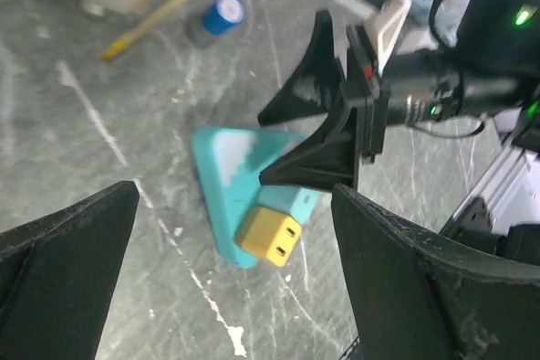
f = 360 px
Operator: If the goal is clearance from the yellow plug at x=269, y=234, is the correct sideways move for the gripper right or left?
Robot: left
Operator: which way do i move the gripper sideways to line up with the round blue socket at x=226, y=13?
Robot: left
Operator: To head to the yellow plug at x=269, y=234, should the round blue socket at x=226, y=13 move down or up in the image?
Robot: down
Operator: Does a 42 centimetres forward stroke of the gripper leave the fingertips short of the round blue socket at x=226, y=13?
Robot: no
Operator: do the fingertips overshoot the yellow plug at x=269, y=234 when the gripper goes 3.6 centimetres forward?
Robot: no
